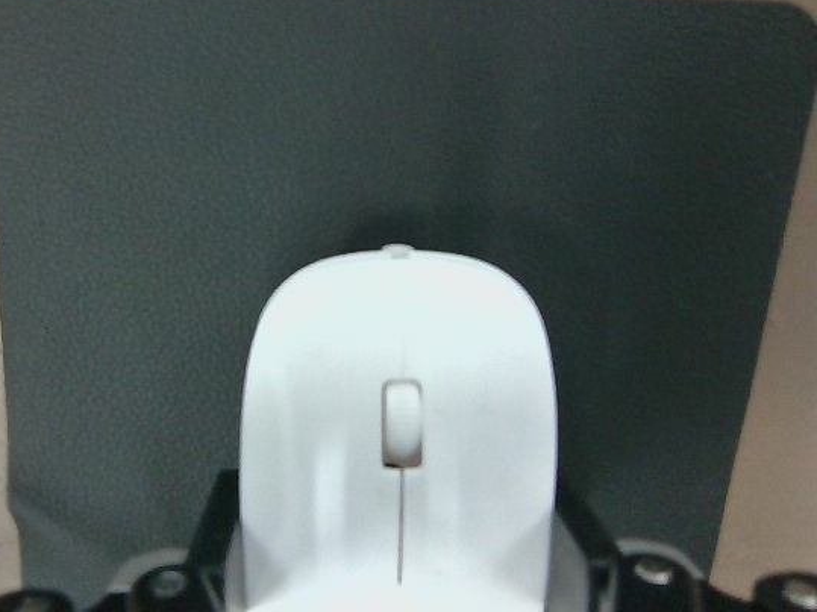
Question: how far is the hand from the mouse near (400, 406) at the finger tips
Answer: 0.047 metres

